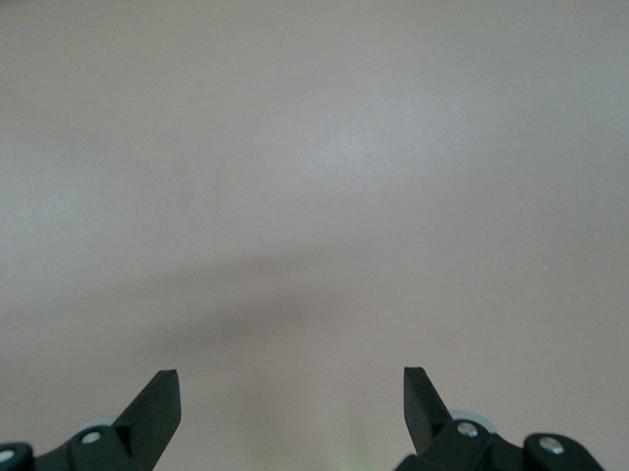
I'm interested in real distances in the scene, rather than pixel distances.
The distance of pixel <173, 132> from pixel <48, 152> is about 21.0 centimetres.
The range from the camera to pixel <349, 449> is 68.0 centimetres.
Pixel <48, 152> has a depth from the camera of 62.0 centimetres.
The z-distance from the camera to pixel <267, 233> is 63.6 centimetres.
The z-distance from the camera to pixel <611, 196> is 63.0 centimetres.
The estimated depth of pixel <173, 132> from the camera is 61.7 centimetres.
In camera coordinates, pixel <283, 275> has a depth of 64.4 centimetres.
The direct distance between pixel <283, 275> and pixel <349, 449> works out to 34.1 centimetres.
